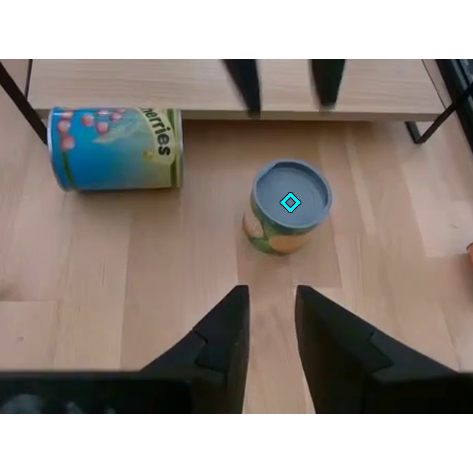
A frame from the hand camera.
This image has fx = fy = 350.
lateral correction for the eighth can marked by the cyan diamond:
Right
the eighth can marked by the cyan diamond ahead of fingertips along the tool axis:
17.5 cm
